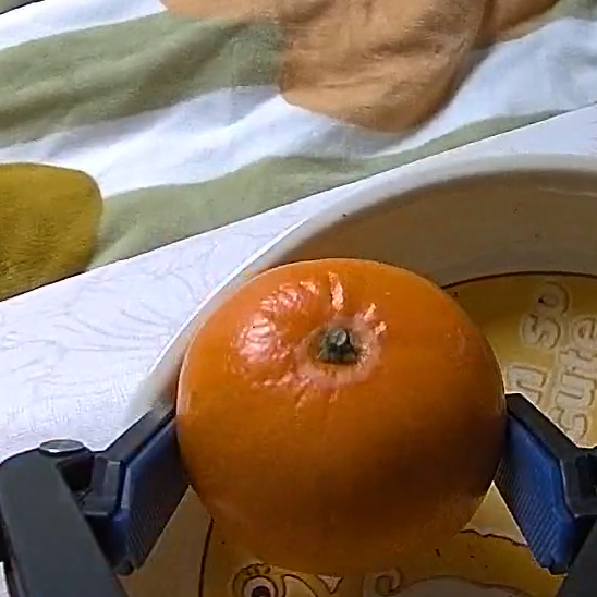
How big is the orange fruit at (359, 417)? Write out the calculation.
Real size: about 5.3 cm
Endpoints: (177, 417), (503, 417)
Size in pixels = 503 - 177 = 326 px
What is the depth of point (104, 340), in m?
0.218
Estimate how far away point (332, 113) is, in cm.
47.1
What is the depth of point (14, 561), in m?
0.075
